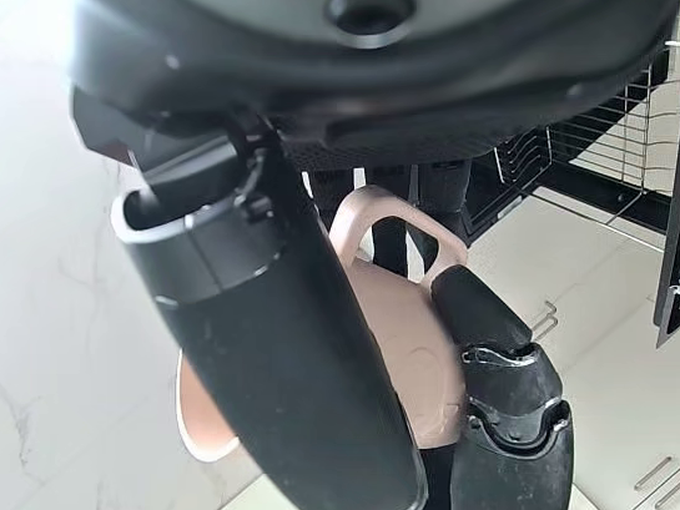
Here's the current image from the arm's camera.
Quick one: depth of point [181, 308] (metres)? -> 0.063 metres
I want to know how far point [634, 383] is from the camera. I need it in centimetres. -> 110.2 centimetres
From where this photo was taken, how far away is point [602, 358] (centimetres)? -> 118.0 centimetres
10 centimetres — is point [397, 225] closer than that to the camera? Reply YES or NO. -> NO
